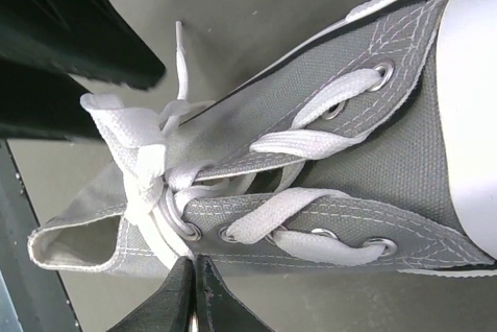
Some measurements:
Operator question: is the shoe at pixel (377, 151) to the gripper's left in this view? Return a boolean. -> False
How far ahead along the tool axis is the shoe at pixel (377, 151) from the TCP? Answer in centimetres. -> ~0.9 centimetres.
